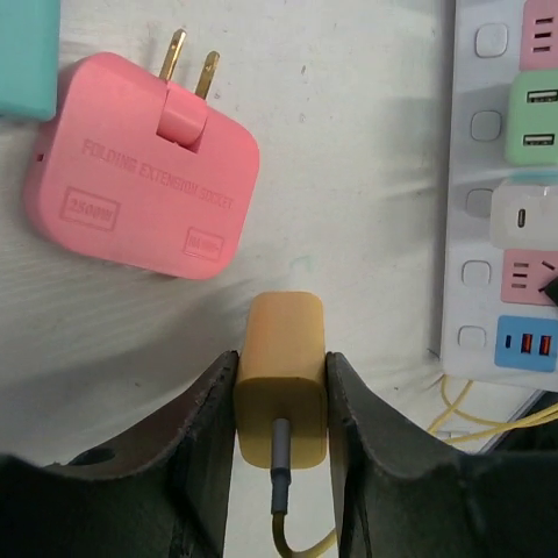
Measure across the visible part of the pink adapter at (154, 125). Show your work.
Actual size ≈ 7.4 cm
Endpoints: (120, 263), (178, 31)
Size in the image = √((178 - 120)² + (263 - 31)²) = 239 px
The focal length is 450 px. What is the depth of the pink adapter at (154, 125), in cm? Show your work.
Depth = focal length · actual size / size in the image = 450 · 7.4 / 239 = 13.9 cm
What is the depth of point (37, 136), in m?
0.114
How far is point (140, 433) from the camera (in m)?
0.083
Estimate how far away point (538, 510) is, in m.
0.031
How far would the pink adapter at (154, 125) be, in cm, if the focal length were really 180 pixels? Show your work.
Depth = focal length · actual size / size in the image = 180 · 7.4 / 239 = 5.6 cm
